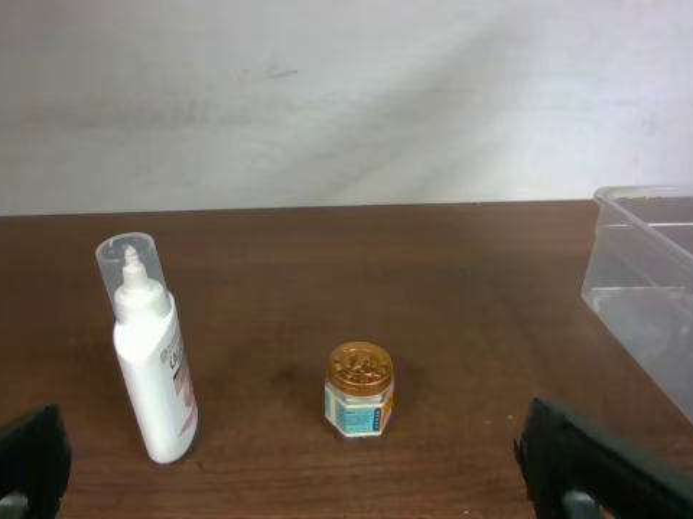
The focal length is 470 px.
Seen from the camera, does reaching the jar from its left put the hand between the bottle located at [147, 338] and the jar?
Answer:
yes
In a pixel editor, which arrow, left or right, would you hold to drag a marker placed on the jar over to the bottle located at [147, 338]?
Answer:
left
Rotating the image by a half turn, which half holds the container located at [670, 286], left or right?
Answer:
left
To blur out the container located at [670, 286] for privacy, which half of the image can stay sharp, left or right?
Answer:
left
